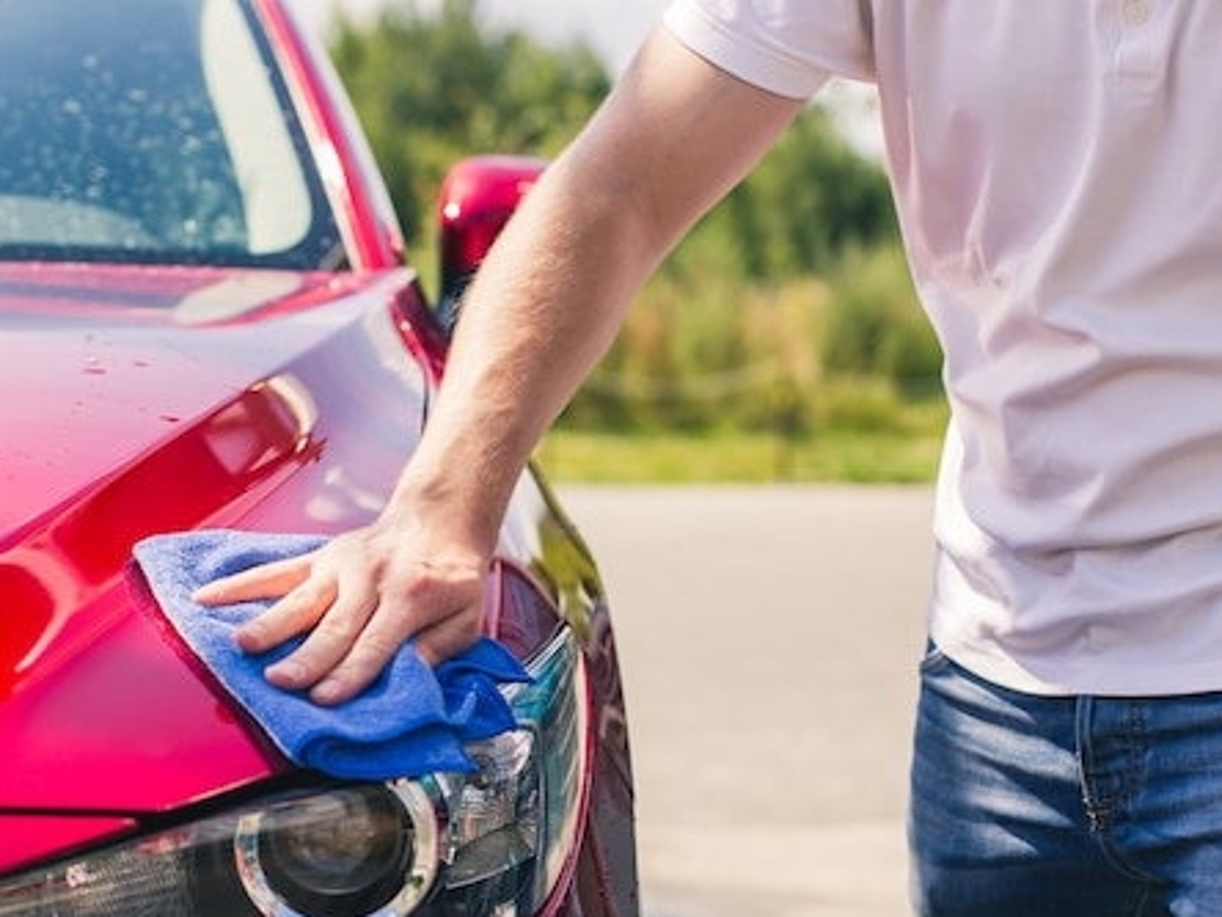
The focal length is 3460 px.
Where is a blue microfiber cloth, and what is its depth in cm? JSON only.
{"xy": [309, 728], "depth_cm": 223.8}
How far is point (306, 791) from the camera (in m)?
2.237
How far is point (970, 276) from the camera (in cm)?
263.8
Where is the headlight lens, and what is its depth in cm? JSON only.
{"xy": [251, 879], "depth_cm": 222.2}
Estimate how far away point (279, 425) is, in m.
2.644
